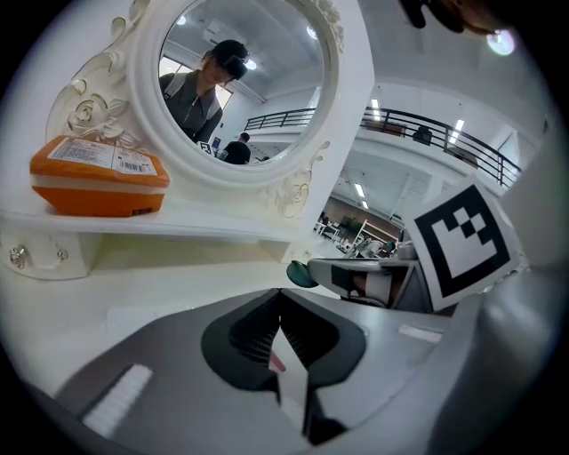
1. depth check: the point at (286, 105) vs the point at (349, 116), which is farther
The point at (286, 105).
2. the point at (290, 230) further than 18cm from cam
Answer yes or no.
Yes.
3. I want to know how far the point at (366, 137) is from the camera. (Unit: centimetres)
194.4cm.
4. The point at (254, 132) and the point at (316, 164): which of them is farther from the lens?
The point at (254, 132).
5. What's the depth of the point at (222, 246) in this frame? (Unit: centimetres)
31.1cm.
